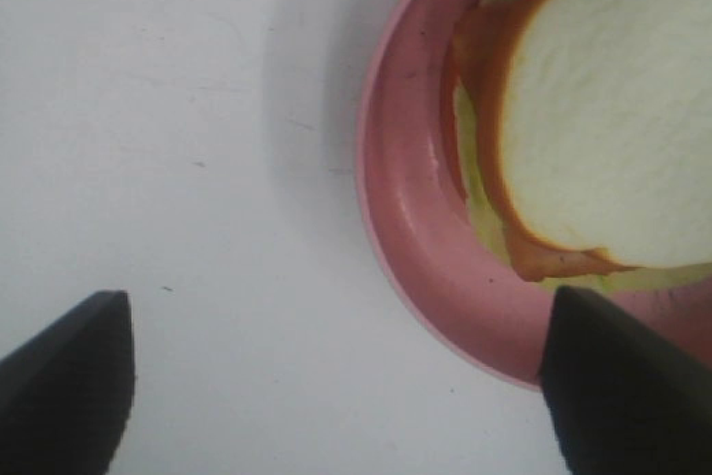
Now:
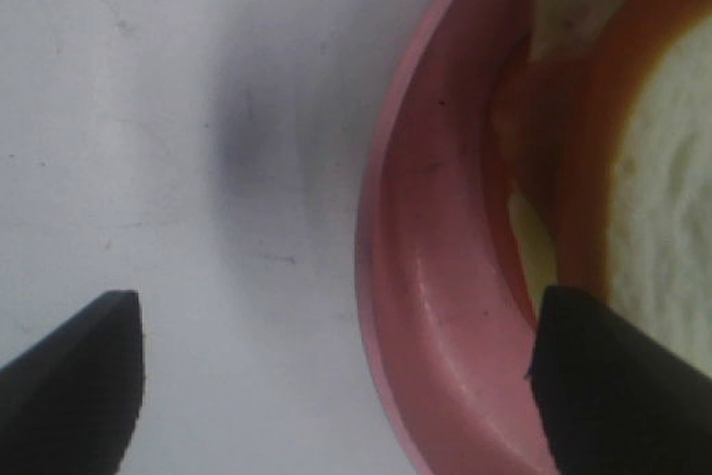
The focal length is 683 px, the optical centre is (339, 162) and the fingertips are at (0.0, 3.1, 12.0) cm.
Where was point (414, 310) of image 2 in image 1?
[387, 169]
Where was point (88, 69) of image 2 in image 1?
out of view
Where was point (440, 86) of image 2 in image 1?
[421, 22]
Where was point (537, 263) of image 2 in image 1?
[464, 131]
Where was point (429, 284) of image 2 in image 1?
[398, 152]
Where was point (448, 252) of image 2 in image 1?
[413, 132]
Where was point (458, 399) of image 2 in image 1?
[406, 231]
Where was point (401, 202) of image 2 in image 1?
[388, 96]
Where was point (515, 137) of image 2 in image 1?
[463, 50]
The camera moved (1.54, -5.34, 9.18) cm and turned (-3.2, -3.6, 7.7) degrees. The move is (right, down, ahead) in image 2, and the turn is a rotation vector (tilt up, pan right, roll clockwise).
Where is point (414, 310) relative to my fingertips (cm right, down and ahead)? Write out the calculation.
In image 1: (387, 169)
Lens distortion: small
Without the rotation = (387, 169) rotated by (3.2, 3.6, -7.7) degrees = (428, 121)
Disparity in y = 121 - 310 = -189 px
Pixels from centre = 121 - 162 = -41 px
Depth = (focal length * move down - pixels from centre * move ahead) / disparity = (683 * (-5.34) - (-41) * 9.18) / (-189) = (-3647.22 - (-376.38)) / (-189) = -3270.84 / (-189) = 17.3 cm
Right of the camera = (x - centre x) * depth / focal length = (414 - 339) * 17.3 / 683 = 1.9 cm
Down from the camera = (y - centre y) * depth / focal length = (310 - 162) * 17.3 / 683 = 3.7 cm
Offset = (right, down, depth) - fingertips = (1.9, 3.7, 17.3) - (0.0, 3.1, 12.0) = (1.9, 0.6, 5.3) cm
Between the fingers? no
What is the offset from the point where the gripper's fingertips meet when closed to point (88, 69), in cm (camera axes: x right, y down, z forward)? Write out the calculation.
In image 1: out of view, so can't triangulate
Depth by eye: about 16.3 cm
Right of the camera = (x - centre x) * depth / focal length = (88 - 339) * 16.3 / 683 = -6.0 cm
Down from the camera = (y - centre y) * depth / focal length = (69 - 162) * 16.3 / 683 = -2.2 cm
Offset = (right, down, depth) - fingertips = (-6.0, -2.2, 16.3) - (0.0, 3.1, 12.0) = (-6.0, -5.3, 4.3) cm
Between the fingers? no
